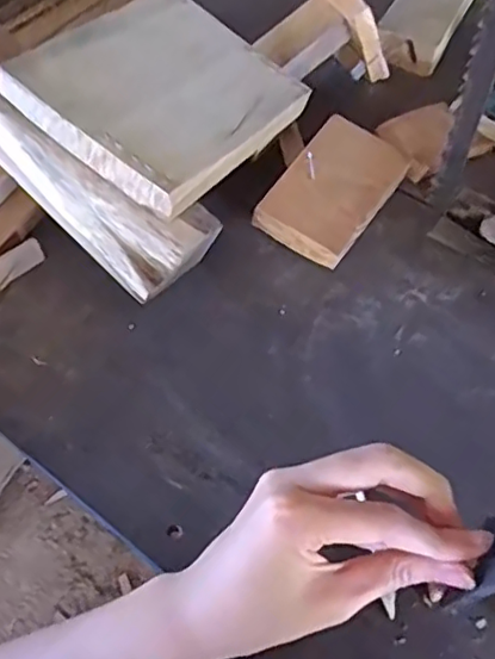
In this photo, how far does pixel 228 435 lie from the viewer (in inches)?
15.56

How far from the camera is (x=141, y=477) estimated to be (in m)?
0.380

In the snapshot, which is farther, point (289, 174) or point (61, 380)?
point (289, 174)

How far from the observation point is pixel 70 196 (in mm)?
424

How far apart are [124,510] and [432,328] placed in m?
0.223

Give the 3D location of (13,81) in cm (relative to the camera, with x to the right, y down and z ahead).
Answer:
(-14.6, -15.5, 41.6)

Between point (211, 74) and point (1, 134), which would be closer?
point (1, 134)

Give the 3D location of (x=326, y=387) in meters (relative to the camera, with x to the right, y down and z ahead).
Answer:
(0.047, 0.035, 0.414)

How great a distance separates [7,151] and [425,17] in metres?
0.382

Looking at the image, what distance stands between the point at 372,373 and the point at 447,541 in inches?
5.77

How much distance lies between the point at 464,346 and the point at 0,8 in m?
1.297

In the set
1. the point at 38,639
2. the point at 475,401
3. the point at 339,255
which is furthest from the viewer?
the point at 339,255

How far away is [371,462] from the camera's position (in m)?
0.292

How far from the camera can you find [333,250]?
18.02 inches

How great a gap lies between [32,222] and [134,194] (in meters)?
0.095

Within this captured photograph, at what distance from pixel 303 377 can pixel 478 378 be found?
105mm

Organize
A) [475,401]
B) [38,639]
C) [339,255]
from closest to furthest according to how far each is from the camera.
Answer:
1. [38,639]
2. [475,401]
3. [339,255]

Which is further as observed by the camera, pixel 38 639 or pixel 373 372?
pixel 373 372

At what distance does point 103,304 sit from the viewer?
43.9cm

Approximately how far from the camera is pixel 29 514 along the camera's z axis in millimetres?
1104

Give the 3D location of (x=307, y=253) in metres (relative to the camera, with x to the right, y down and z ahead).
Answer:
(0.040, -0.052, 0.467)

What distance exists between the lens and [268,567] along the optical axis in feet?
0.931

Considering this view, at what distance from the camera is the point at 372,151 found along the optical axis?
19.73 inches
